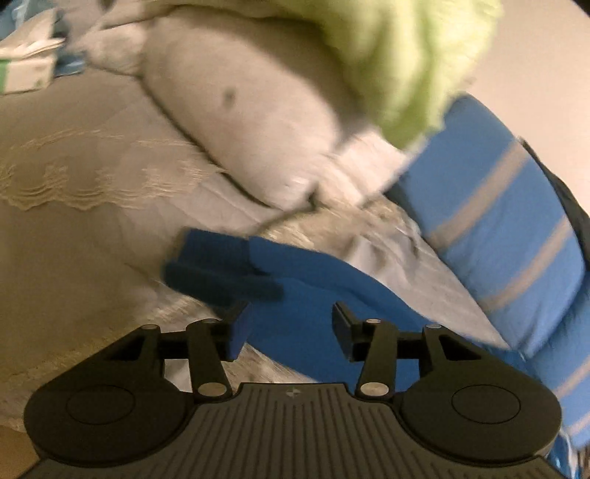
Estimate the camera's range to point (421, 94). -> 17.1 cm
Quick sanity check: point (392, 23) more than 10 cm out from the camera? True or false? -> true
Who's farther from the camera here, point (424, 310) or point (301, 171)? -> point (424, 310)
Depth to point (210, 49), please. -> 23.1 cm
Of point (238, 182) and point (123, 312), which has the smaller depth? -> point (123, 312)
